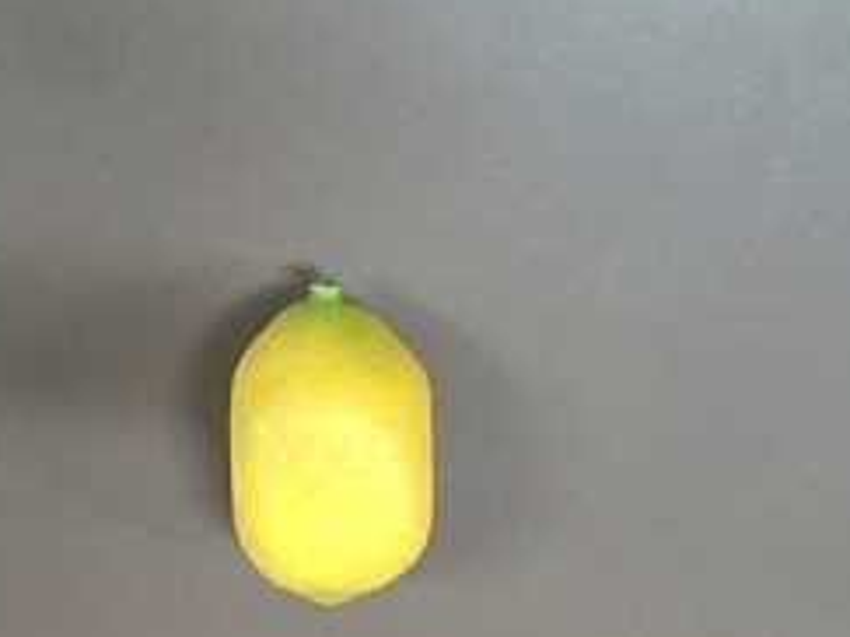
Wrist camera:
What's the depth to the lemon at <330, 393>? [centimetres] ~35.6 cm
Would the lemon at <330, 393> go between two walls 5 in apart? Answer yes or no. Yes
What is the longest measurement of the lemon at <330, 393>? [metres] ~0.090 m
